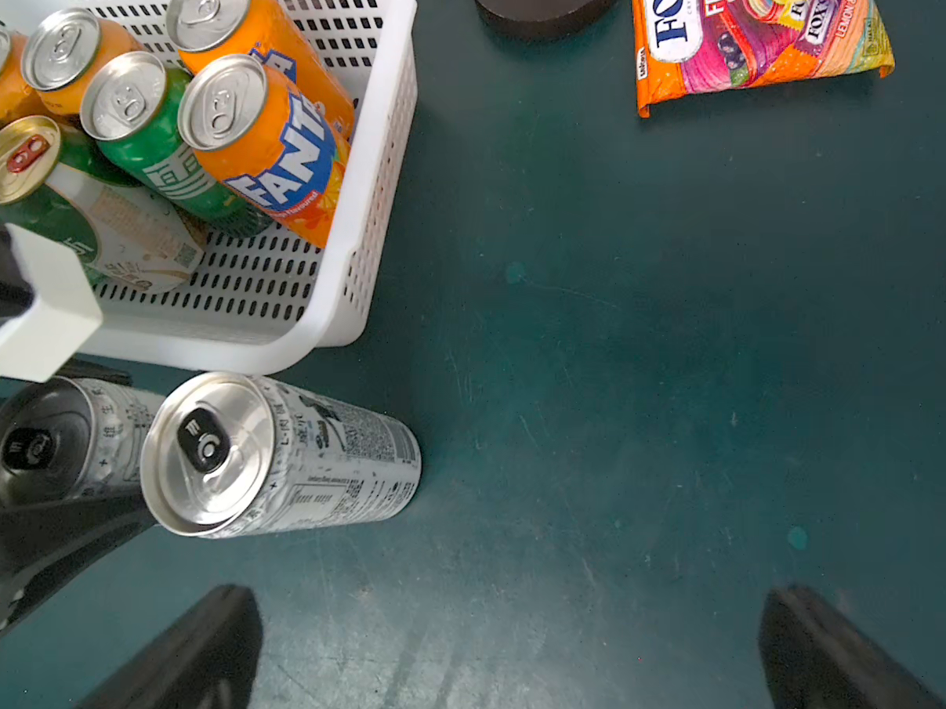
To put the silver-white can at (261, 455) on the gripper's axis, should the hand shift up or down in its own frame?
Down
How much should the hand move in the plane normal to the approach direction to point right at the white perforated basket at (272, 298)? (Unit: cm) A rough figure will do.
Left by 16 centimeters and down by 7 centimeters
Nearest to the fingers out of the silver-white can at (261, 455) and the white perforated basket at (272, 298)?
The silver-white can
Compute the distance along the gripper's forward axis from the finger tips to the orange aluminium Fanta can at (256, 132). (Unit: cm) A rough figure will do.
22 centimeters
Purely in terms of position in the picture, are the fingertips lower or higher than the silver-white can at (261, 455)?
Lower
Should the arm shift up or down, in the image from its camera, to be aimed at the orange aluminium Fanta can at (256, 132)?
Up
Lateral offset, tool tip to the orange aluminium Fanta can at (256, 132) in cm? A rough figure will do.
Left by 13 centimeters
